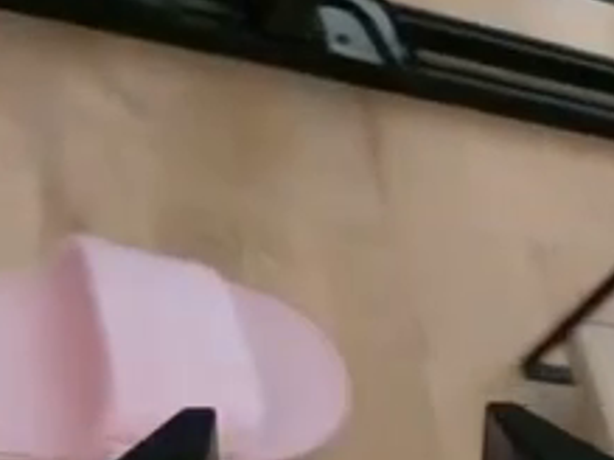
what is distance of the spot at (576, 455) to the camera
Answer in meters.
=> 0.089
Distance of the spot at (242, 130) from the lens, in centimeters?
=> 53.7
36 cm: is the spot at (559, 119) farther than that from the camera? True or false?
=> True
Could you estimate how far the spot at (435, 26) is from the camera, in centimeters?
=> 64.9
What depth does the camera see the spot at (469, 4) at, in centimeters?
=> 71.4
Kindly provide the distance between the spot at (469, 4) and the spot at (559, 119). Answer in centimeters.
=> 11.9
